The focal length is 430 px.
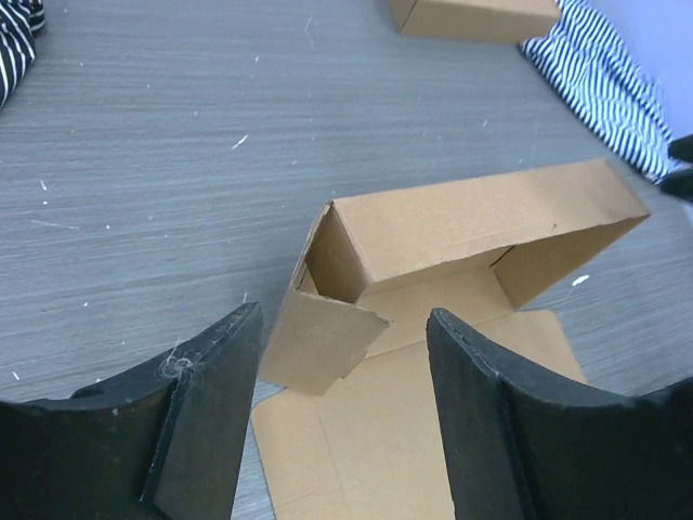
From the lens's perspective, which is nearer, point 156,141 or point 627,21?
point 156,141

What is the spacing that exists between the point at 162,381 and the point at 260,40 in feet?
1.743

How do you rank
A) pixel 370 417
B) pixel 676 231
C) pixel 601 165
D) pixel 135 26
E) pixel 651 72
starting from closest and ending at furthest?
pixel 601 165
pixel 370 417
pixel 135 26
pixel 676 231
pixel 651 72

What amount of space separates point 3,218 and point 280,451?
1.011ft

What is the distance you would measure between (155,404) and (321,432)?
1.088 feet

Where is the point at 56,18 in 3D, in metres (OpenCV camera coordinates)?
(-0.305, -0.255, 0.441)

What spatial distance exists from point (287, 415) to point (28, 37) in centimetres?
42.9

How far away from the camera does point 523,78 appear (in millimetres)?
657

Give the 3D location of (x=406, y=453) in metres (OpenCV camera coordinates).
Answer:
(0.055, 0.177, 0.392)

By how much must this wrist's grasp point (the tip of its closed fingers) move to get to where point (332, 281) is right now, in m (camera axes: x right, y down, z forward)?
(-0.007, -0.005, 0.127)

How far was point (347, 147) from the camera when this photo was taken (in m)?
0.499

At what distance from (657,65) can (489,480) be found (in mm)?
915

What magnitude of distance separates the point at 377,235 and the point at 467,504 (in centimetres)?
16.6

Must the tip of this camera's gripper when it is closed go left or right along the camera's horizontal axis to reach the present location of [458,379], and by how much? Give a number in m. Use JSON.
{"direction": "right", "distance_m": 0.030}

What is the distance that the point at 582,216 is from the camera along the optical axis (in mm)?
307

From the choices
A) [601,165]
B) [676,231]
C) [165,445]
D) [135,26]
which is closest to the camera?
[165,445]

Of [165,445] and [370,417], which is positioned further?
[370,417]

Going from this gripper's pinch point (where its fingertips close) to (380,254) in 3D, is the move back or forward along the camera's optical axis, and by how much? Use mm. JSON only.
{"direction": "forward", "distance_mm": 93}

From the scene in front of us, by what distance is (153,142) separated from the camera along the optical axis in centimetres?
42.5

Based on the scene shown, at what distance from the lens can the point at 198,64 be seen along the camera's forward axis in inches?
18.76

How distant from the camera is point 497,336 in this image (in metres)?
0.470

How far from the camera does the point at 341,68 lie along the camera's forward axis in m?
0.543

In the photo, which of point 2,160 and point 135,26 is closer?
point 2,160

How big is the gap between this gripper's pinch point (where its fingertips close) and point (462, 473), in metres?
0.065

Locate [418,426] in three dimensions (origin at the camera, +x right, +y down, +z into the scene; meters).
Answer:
(0.068, 0.157, 0.404)

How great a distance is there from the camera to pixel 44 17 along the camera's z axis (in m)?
0.438

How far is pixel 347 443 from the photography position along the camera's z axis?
378mm
